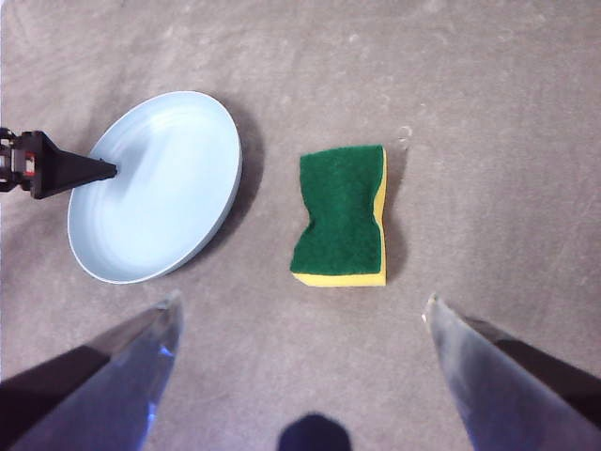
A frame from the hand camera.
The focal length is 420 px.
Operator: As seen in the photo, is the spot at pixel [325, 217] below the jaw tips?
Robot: No.
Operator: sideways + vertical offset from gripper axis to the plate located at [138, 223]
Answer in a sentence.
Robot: In the gripper's frame, pointing the fingers straight at the plate located at [138, 223] calls for a shift of 16.7 centimetres left and 7.9 centimetres down.
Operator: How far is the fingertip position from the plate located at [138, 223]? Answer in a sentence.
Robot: That's about 33.4 centimetres.
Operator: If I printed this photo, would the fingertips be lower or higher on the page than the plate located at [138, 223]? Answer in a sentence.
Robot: The fingertips are lower in the photo.
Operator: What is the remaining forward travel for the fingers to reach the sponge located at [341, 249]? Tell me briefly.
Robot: Roughly 15.0 centimetres.
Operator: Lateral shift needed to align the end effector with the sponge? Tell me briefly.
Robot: Looks like 2.3 centimetres right.
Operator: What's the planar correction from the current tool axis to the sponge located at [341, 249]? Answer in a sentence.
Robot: Move the gripper 2.3 centimetres right and 4.9 centimetres down.
